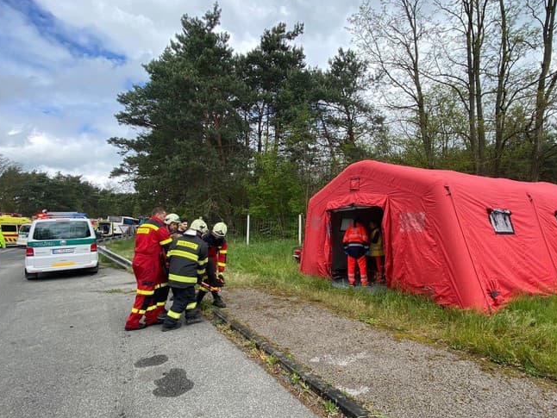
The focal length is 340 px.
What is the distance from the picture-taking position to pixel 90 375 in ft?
12.1

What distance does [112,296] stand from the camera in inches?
304

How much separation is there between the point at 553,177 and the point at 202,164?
25.8m

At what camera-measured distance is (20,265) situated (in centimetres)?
1506

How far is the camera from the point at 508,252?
18.5 feet

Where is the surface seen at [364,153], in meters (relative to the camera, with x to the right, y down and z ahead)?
(5.00, -3.17, 18.92)

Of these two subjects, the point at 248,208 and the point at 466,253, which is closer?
the point at 466,253

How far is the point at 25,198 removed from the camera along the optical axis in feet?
188

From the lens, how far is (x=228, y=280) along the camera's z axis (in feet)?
28.4

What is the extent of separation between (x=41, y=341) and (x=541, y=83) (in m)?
17.0

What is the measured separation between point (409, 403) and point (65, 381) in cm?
335

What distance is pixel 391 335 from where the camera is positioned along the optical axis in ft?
14.3

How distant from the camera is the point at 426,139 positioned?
14.7 metres

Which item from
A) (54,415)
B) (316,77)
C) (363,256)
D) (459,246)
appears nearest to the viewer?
(54,415)

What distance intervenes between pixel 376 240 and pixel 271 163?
39.8 feet

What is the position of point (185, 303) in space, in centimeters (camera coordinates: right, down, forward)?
(-139, 146, 526)

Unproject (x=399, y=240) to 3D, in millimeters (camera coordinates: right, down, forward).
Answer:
(2323, 606, 6180)

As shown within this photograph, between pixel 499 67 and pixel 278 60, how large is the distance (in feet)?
44.3

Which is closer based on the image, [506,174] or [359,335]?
[359,335]

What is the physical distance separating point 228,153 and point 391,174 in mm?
17015

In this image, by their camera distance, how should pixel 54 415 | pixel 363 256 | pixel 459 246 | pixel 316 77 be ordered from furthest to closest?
pixel 316 77 → pixel 363 256 → pixel 459 246 → pixel 54 415

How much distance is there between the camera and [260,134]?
25.0 meters

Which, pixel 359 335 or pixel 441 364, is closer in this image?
pixel 441 364
